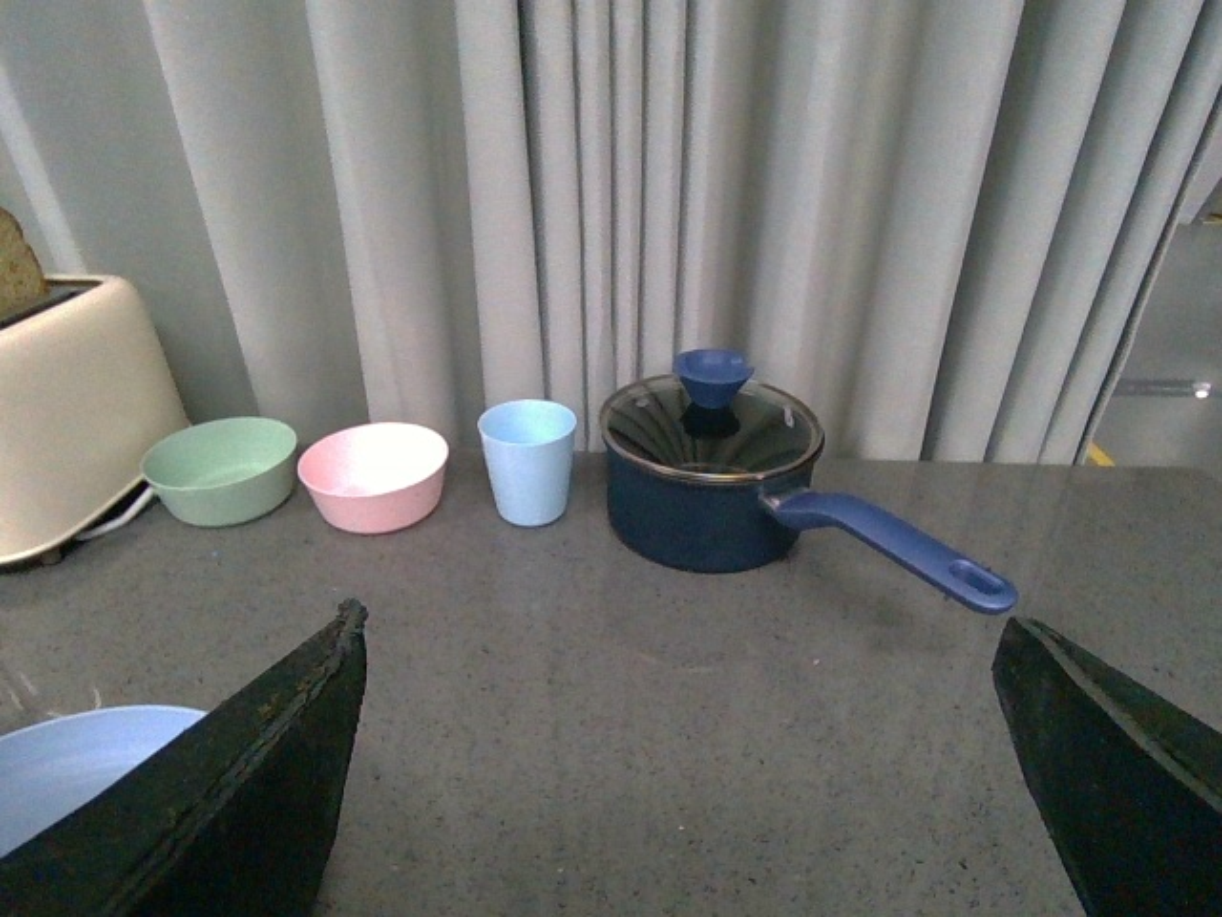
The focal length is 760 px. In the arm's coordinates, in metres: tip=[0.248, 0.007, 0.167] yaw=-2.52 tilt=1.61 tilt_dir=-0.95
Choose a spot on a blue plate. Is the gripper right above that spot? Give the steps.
Blue plate: pixel (84, 759)
Where the gripper would land: below the image
Error right in the image ≈ -0.281 m
Error up in the image ≈ 0.189 m
Image right, in the arm's axes = (cos(yaw), sin(yaw)) = (cos(-2.52), sin(-2.52)) = (-0.813, -0.582)
Image up, in the arm's axes = (-sin(yaw), cos(yaw)) = (0.582, -0.813)
Move = error right × image right + error up × image up = -0.281 × (-0.813, -0.582) + 0.189 × (0.582, -0.813) = (0.338, 0.010) m
Target = tip + move = (0.248, 0.007) + (0.338, 0.010) = (0.586, 0.017) m
Distance to move = √(0.338² + 0.010²) = 0.338 m
Lined up (within 0.02 m)? 0.338 ≥ 0.02, so no
